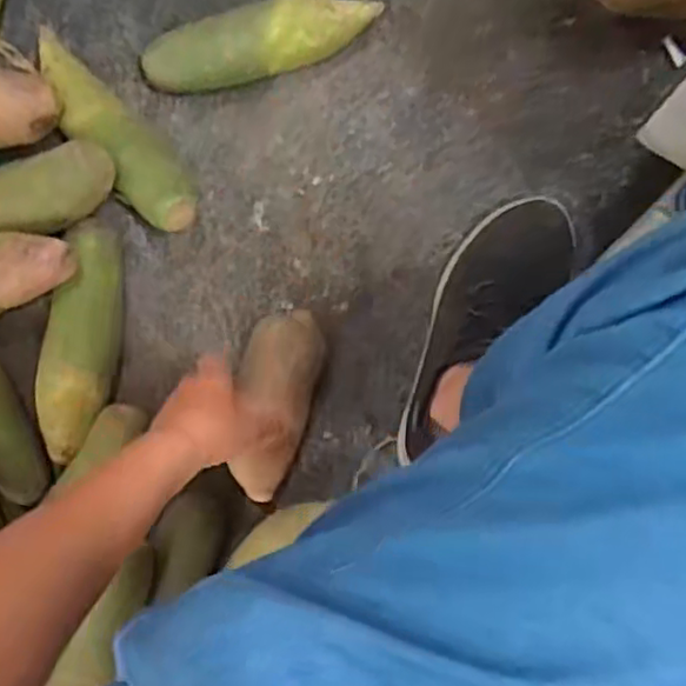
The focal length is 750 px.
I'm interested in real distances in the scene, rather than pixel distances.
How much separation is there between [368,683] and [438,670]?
0.029m

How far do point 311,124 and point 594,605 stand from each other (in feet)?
1.735

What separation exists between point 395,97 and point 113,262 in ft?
0.931

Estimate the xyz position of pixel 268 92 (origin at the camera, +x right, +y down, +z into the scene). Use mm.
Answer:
(-65, -219, 660)

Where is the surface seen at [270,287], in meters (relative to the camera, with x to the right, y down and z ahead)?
(-0.064, -0.049, 0.663)

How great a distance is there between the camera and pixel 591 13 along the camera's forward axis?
620mm

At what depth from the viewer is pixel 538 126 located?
24.59 inches

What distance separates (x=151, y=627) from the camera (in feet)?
1.050

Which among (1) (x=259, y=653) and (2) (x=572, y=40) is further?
(2) (x=572, y=40)

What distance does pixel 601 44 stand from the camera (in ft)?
2.029

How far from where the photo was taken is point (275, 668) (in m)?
0.267

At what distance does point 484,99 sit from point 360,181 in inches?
4.77

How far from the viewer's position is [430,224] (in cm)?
64.4

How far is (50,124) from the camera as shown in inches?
24.59

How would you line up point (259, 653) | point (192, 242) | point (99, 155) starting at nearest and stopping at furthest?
1. point (259, 653)
2. point (99, 155)
3. point (192, 242)

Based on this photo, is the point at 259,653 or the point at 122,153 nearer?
the point at 259,653

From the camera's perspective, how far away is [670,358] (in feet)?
0.695

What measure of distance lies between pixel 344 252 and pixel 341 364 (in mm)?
96

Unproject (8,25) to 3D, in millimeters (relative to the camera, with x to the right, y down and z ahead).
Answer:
(-308, -293, 694)

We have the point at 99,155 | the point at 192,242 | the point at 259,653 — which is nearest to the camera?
the point at 259,653

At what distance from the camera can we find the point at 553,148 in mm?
626

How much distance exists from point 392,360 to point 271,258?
5.48 inches
